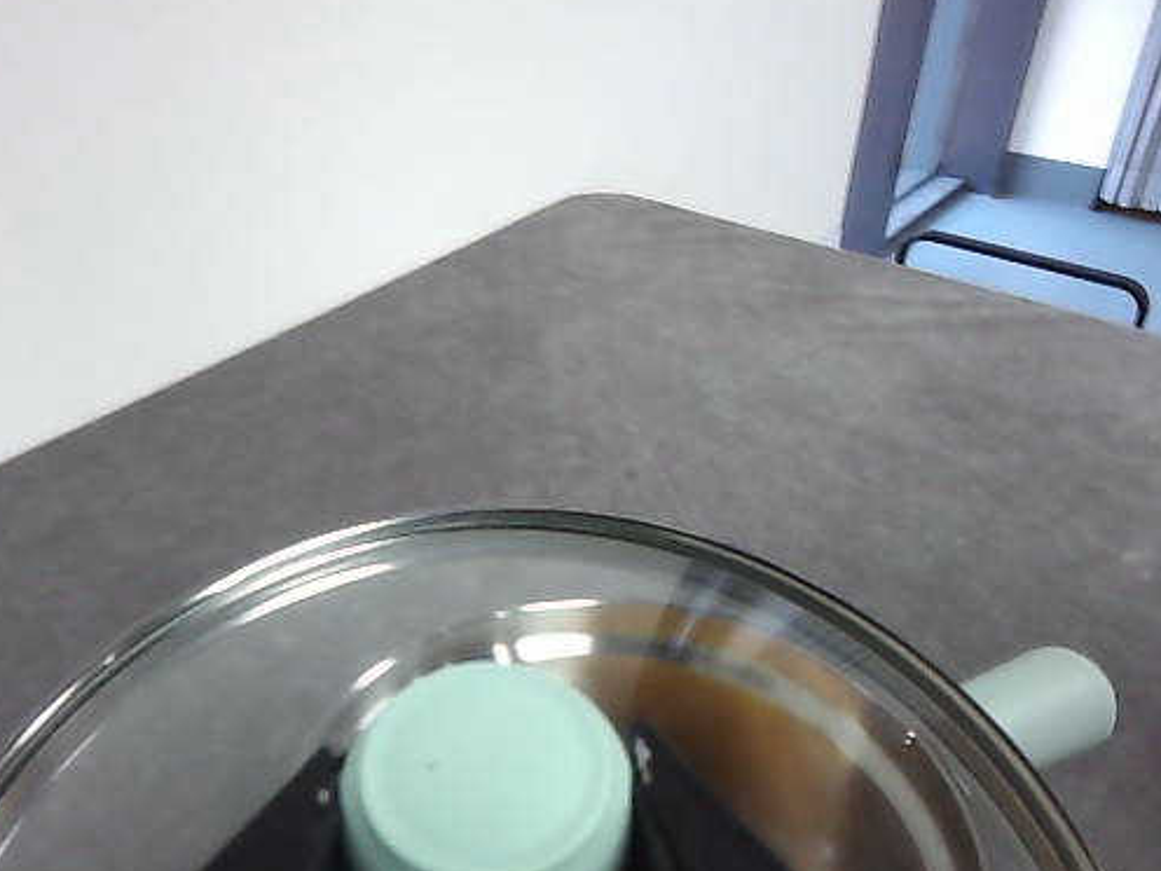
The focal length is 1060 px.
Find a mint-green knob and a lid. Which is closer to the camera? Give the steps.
Mint-green knob: pixel (488, 780), depth: about 10.0 cm
Lid: pixel (853, 757), depth: about 16.7 cm
Compare the depths: 10.0 < 16.7
Closer: mint-green knob
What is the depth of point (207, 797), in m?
0.17
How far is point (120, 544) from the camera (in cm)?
55.2
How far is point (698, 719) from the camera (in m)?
0.17
